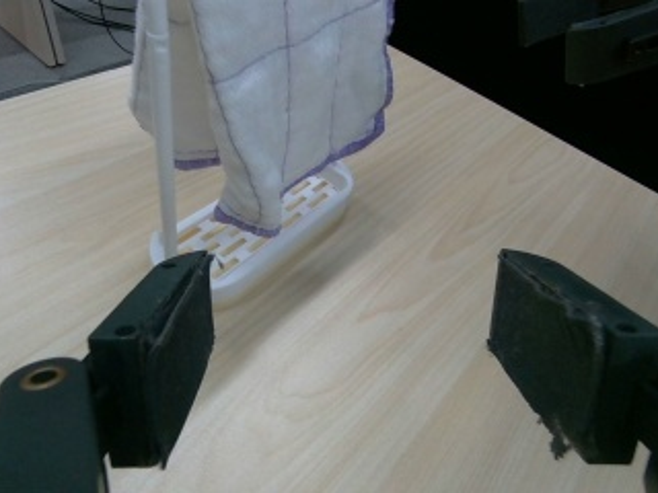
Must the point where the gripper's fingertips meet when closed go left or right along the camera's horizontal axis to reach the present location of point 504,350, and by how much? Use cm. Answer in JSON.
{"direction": "right", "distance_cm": 3.0}

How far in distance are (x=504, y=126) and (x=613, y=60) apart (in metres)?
0.329

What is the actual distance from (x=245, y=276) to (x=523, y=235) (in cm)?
24.3

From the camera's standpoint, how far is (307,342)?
272 millimetres

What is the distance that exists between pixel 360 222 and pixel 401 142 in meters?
0.127

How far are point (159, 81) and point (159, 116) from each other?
1.5 centimetres

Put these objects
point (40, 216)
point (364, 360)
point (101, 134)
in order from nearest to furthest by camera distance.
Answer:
point (364, 360)
point (40, 216)
point (101, 134)

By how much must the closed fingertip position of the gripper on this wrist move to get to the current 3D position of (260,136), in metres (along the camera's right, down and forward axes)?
(-0.038, -0.056, 0.084)

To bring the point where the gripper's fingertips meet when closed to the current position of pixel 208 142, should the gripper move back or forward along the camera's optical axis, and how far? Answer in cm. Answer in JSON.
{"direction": "forward", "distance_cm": 10.3}

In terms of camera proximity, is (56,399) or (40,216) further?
(40,216)

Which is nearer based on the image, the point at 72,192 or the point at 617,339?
the point at 617,339

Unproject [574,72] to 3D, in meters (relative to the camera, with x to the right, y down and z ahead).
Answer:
(0.101, -0.072, 0.185)

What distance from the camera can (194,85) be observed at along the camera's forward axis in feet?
0.617

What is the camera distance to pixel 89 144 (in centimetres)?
34.6

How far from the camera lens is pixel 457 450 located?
247 millimetres

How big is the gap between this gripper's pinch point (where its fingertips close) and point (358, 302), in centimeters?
18.8

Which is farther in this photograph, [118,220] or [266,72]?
[118,220]

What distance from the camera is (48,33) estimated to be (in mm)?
1365

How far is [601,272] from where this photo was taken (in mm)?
368

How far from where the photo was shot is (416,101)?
494 mm

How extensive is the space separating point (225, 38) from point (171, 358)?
0.129 metres

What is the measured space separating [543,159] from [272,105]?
0.366 metres

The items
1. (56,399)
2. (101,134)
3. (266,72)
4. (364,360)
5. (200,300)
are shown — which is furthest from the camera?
(101,134)

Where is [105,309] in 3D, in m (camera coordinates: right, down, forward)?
(-0.132, 0.037, 0.259)

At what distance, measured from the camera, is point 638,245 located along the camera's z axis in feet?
1.312

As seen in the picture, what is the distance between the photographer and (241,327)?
26.9 centimetres

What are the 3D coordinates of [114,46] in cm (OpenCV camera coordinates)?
(-78.5, -73.2, 160.3)
